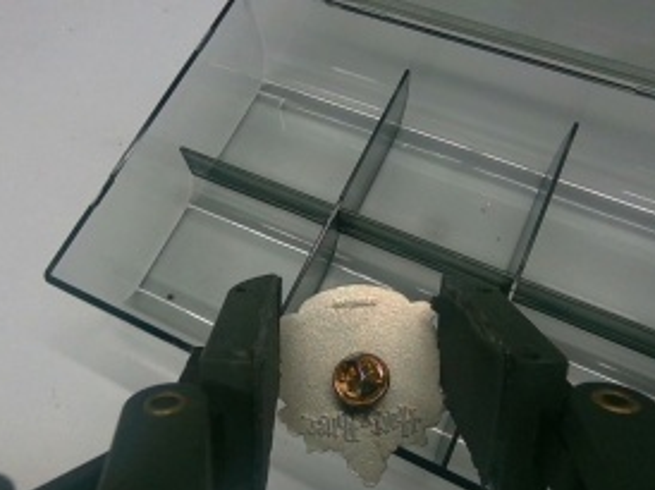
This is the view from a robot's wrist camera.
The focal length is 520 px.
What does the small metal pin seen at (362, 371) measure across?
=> Approximately 1.0 cm.
